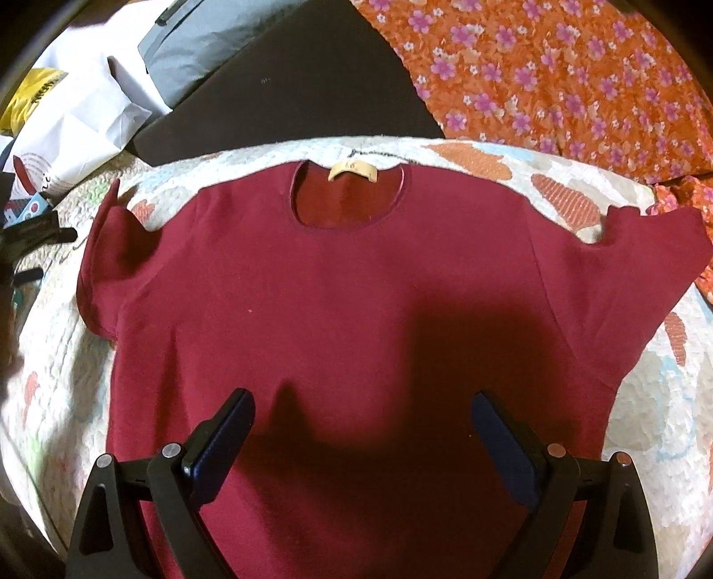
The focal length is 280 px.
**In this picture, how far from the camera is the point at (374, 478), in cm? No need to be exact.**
11

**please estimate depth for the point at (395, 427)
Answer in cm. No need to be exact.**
12

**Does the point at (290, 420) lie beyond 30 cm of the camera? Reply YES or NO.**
NO

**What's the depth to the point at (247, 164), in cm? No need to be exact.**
29

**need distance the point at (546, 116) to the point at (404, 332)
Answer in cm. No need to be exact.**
38

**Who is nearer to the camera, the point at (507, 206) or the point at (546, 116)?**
point at (507, 206)

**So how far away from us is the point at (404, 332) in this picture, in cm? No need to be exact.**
15

